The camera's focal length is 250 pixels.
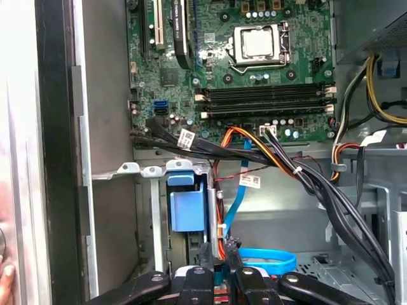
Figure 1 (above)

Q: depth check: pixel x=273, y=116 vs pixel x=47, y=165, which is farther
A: pixel x=273, y=116
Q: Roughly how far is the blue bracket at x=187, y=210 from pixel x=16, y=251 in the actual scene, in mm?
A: approx. 315 millimetres
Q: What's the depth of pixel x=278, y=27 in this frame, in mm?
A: approx. 297 millimetres
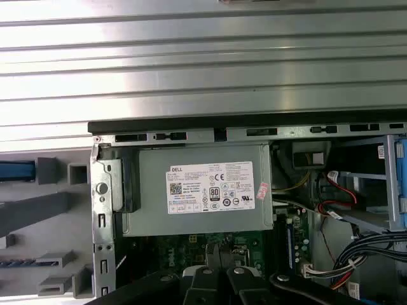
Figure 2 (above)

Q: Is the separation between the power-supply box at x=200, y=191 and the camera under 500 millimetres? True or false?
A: true
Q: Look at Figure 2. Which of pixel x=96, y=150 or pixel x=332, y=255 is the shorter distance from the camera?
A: pixel x=96, y=150
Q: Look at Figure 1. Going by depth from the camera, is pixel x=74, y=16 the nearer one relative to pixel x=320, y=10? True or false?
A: true
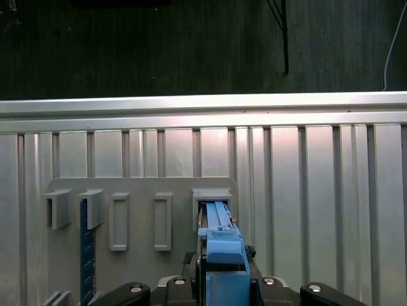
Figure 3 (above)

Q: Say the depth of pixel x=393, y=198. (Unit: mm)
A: approx. 285 millimetres
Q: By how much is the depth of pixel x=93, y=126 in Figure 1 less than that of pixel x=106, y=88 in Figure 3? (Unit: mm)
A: 882 millimetres
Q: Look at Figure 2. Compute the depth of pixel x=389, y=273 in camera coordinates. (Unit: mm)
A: approx. 369 millimetres
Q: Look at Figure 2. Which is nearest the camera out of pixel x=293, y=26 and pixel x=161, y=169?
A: pixel x=161, y=169
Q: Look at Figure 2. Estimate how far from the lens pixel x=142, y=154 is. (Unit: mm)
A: approx. 222 millimetres
